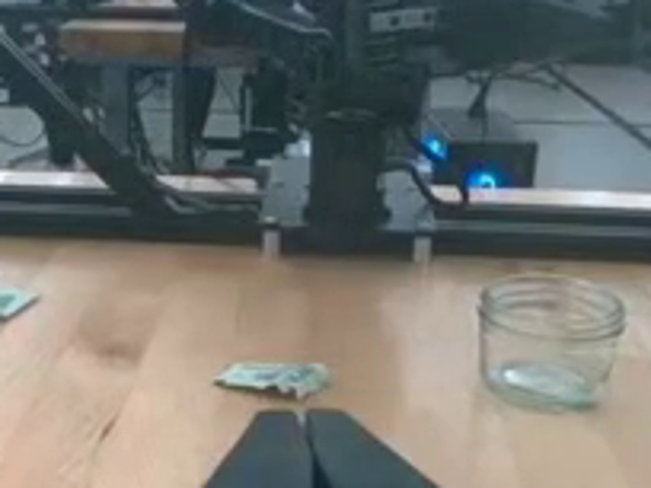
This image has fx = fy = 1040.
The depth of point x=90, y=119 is 29 inches.
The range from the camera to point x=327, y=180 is 30 inches.
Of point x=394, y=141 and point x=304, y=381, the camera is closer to point x=304, y=381.
